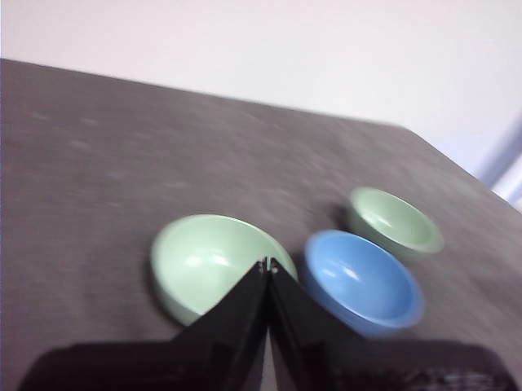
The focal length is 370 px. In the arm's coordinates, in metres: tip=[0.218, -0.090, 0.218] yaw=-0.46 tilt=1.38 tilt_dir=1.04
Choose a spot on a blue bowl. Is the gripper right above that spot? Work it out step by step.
Blue bowl: at (364, 282)
Spot straight below the gripper: below the picture
Error right in the picture ≈ 0.199 m
Error up in the picture ≈ 0.243 m
Picture right, in the arm's axes = (cos(yaw), sin(yaw)) = (cos(-0.46), sin(-0.46)) = (0.896, -0.444)
Picture up, in the arm's axes = (-sin(yaw), cos(yaw)) = (0.444, 0.896)
Move = error right * picture right + error up * picture up = 0.199 * (0.896, -0.444) + 0.243 * (0.444, 0.896) = (0.286, 0.129) m
Target = tip + move = (0.218, -0.090) + (0.286, 0.129) = (0.504, 0.039) m
Length of the move = sqrt(0.286^2 + 0.129^2) = 0.314 m
Lined up (within 0.02 m)? 0.314 >= 0.02, so no
